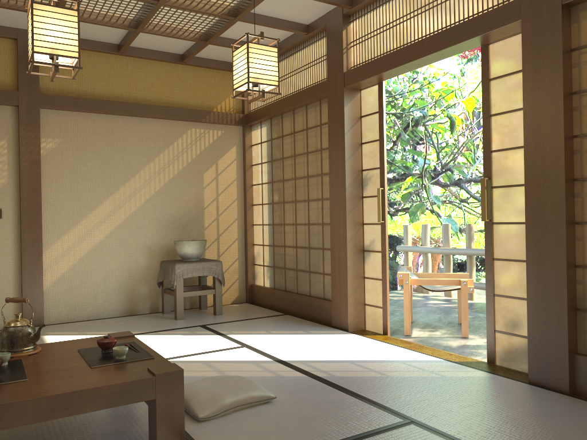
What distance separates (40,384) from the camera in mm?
2164

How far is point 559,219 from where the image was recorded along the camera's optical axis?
2.93 meters

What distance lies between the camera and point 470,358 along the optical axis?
3693mm

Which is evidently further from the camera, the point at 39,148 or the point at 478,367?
the point at 39,148

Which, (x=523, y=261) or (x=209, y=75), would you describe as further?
(x=209, y=75)

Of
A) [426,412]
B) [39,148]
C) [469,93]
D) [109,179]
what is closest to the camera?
[426,412]

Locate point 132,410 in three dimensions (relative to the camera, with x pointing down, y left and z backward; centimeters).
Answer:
(104, 88, -277)

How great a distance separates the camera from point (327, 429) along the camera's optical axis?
2.46 metres

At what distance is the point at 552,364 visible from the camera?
2973 millimetres

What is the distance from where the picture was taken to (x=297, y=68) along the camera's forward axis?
5465mm

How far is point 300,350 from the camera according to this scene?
3960mm

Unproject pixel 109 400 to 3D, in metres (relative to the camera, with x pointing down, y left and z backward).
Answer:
(0.76, 0.78, -2.14)

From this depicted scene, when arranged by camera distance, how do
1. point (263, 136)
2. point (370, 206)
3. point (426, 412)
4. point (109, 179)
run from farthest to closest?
1. point (263, 136)
2. point (109, 179)
3. point (370, 206)
4. point (426, 412)

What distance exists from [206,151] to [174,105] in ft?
2.13

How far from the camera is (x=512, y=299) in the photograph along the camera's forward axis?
11.2 ft

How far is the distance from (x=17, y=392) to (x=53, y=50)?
1606 millimetres

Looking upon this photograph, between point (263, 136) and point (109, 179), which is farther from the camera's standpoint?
point (263, 136)

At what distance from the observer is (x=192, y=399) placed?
2724 millimetres

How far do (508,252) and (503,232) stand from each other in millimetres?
143

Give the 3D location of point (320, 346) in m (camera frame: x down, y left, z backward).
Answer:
(1.02, -0.21, -4.09)

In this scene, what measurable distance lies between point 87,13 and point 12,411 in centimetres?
385

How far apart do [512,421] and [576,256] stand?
41.2 inches

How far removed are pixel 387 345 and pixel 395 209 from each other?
6742 mm
